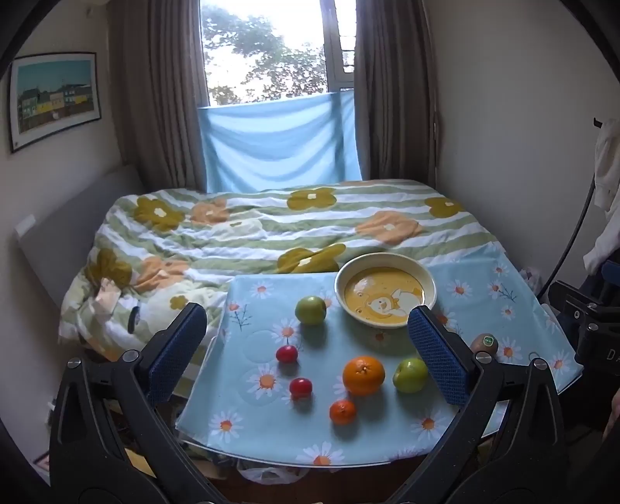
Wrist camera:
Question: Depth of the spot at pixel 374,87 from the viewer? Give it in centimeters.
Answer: About 128.5 centimeters from the camera.

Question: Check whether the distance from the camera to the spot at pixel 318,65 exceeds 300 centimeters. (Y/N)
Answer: N

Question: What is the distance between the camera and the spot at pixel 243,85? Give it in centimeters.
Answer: About 137.5 centimeters.

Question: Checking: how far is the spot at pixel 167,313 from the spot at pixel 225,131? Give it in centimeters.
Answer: 130.4 centimeters

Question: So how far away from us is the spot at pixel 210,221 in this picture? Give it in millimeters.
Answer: I'd estimate 1207 millimeters.

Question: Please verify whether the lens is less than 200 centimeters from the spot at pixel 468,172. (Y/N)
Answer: Y

